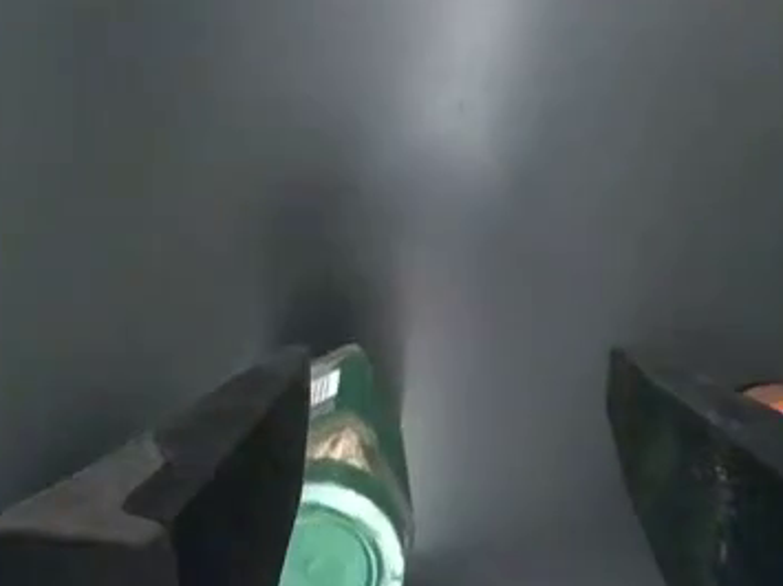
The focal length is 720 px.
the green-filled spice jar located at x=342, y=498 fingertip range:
5.9 cm
